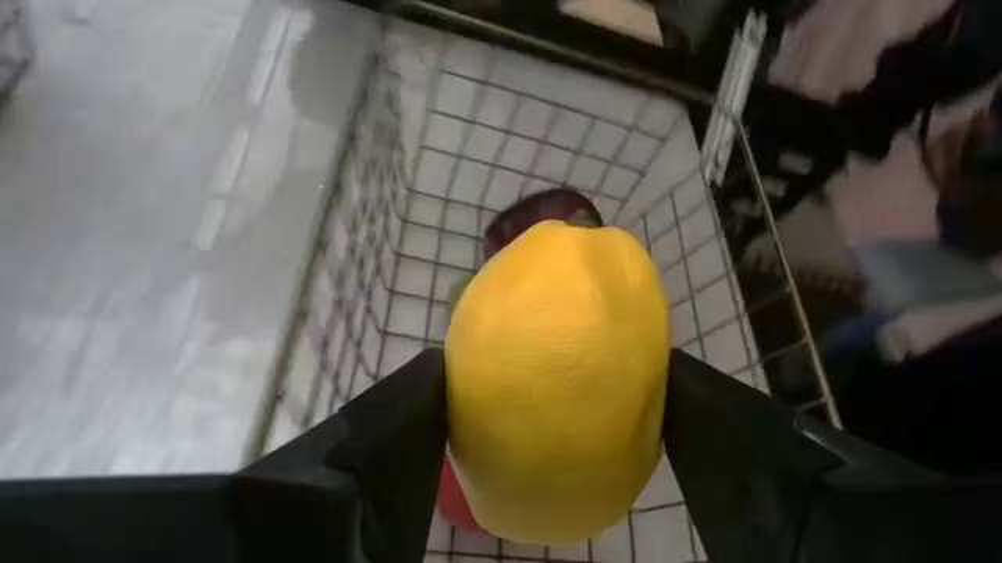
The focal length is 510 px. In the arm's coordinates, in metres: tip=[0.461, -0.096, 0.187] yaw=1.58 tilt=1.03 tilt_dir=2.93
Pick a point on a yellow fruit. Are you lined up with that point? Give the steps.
Yellow fruit: at (558, 329)
Spot straight below the gripper: (552, 374)
Error right in the image ~ -0.009 m
Error up in the image ~ -0.004 m
Image right, in the arm's axes = (cos(yaw), sin(yaw)) = (cos(1.58), sin(1.58)) = (-0.009, 1.000)
Image up, in the arm's axes = (-sin(yaw), cos(yaw)) = (-1.000, -0.009)
Move = error right * image right + error up * image up = -0.009 * (-0.009, 1.000) + (-0.004) * (-1.000, -0.009) = (0.004, -0.009) m
New position = tip + move = (0.461, -0.096) + (0.004, -0.009) = (0.465, -0.105) m
Length of the move = sqrt(0.004**2 + (-0.009)**2) = 0.010 m
Lined up (within 0.02 m)? 0.010 < 0.02, so yes
